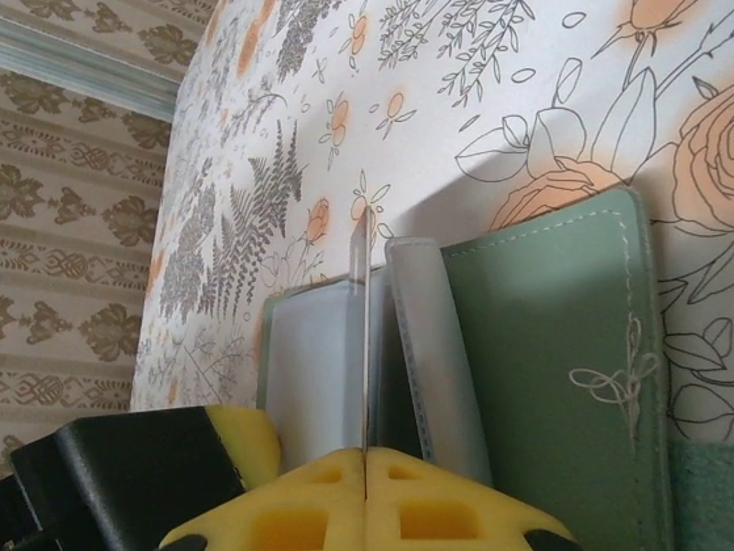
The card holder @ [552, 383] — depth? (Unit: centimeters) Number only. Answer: 9.9
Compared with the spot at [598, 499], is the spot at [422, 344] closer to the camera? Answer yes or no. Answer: No
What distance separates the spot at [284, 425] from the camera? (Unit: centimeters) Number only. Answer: 17.2
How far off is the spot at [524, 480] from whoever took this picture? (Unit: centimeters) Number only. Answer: 10.1
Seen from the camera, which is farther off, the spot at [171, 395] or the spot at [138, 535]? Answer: spot at [171, 395]
